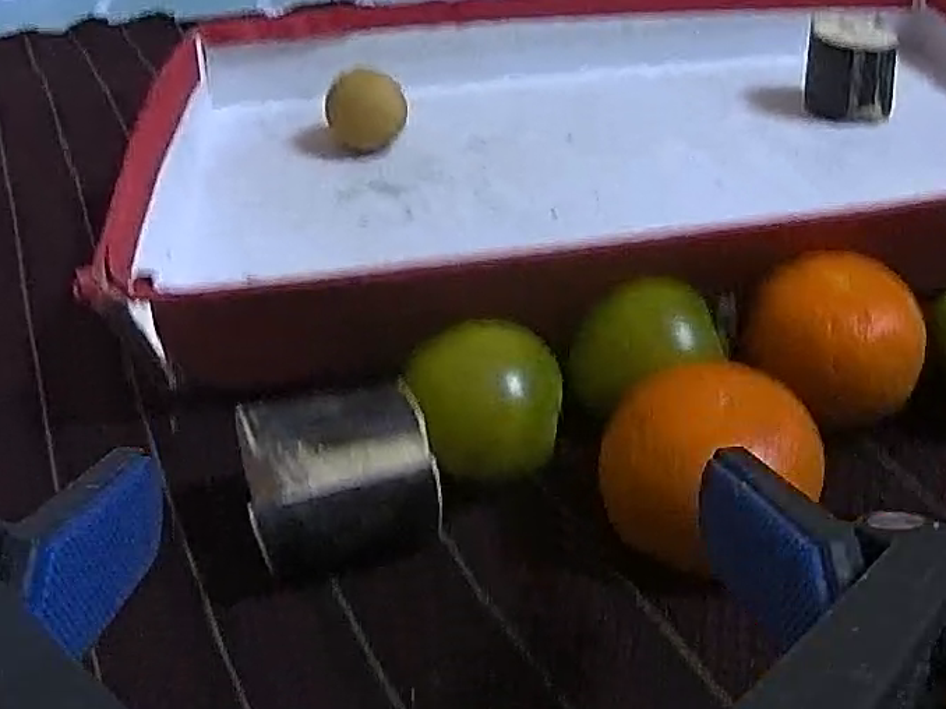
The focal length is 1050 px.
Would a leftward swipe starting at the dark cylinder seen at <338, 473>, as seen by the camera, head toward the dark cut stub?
no
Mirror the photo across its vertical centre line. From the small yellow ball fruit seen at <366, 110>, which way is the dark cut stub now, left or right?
left
